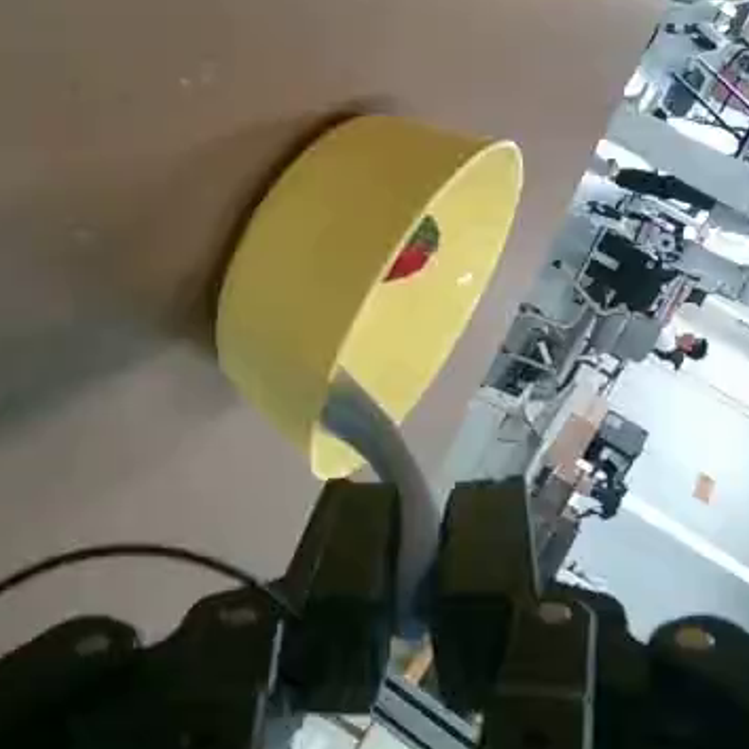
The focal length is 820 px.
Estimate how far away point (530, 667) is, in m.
0.092
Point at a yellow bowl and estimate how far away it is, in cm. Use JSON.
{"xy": [362, 284], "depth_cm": 20.1}
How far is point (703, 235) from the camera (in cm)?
239.1
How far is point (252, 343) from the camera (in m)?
0.223
